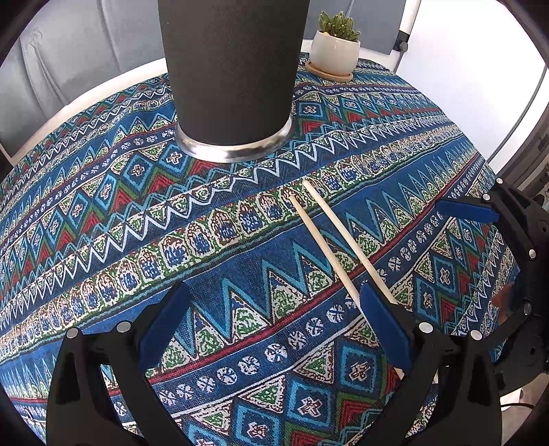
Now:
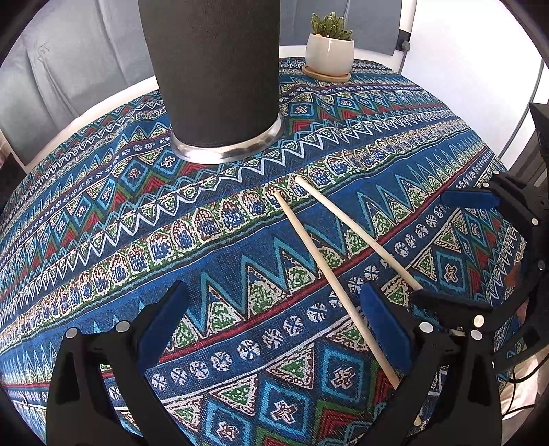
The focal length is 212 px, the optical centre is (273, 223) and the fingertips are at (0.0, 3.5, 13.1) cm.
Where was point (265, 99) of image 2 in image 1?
[282, 98]
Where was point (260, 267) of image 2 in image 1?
[281, 272]
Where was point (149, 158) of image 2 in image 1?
[152, 153]
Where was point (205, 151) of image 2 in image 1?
[215, 148]
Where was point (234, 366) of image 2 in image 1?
[262, 369]
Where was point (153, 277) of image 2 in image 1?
[170, 284]
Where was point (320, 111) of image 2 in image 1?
[329, 112]
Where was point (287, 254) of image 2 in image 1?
[305, 258]
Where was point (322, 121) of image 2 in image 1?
[332, 123]
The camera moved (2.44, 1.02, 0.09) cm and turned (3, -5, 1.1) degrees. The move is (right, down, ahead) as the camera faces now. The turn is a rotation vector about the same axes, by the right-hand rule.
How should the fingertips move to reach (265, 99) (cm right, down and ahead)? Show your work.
In image 1: (282, 98)
Lens distortion: large, but it has little effect on this depth
Corrected for the turn = (282, 98) rotated by (-3, 5, -1.1) degrees = (298, 111)
Shift in x = 298 - 265 = 33 px
Pixels from centre = 298 - 273 = 25 px
Depth = (focal length × move right - pixels from centre × move ahead) / shift = (212 × 2.44 - 25 × 0.09) / 33 = (517.28 - 2.25) / 33 = 515.03 / 33 = 15.6 cm
Right of the camera ≈ -0.7 cm
Down from the camera ≈ -10.4 cm
From the fingertips = (right, down, depth) - fingertips = (-0.7, -10.4, 15.6) - (0.0, 3.5, 13.1) = (-0.7, -13.9, 2.5) cm
If I closed now, would that point be between the fingertips? no
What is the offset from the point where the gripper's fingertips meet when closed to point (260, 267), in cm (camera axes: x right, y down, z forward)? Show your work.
In image 1: (281, 272)
Lens distortion: small
Corrected for the turn = (281, 272) rotated by (-3, 5, -1.1) degrees = (301, 284)
Shift in x = 301 - 260 = 41 px
Pixels from centre = 301 - 273 = 28 px
Depth = (focal length × move right - pixels from centre × move ahead) / shift = (212 × 2.44 - 28 × 0.09) / 41 = (517.28 - 2.52) / 41 = 514.76 / 41 = 12.6 cm
Right of the camera = (x - centre x) × depth / focal length = (260 - 273) × 12.6 / 212 = -0.8 cm
Down from the camera = (y - centre y) × depth / focal length = (267 - 223) × 12.6 / 212 = 2.6 cm
From the fingertips = (right, down, depth) - fingertips = (-0.8, 2.6, 12.6) - (0.0, 3.5, 13.1) = (-0.8, -0.9, -0.5) cm
If I closed now, would that point be between the fingertips? yes
